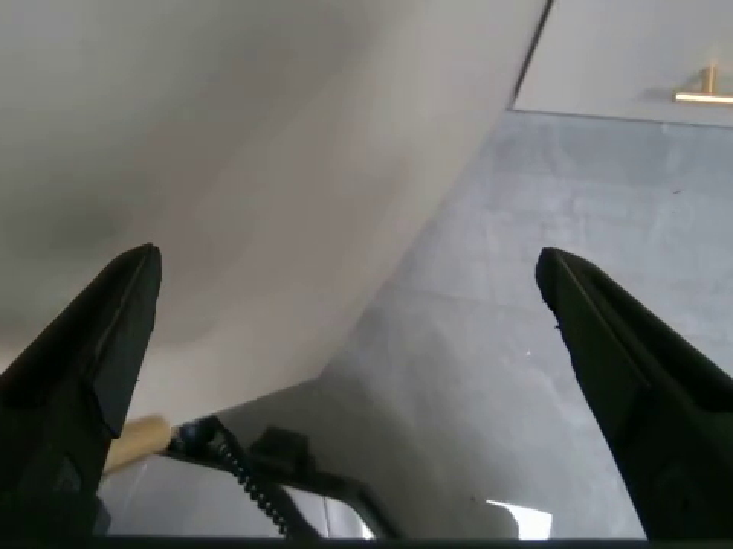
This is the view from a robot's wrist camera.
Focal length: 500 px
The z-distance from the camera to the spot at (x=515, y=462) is 68 cm.
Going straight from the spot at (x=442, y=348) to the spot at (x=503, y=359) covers 8 cm.
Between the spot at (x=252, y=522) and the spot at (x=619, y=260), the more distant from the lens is the spot at (x=619, y=260).
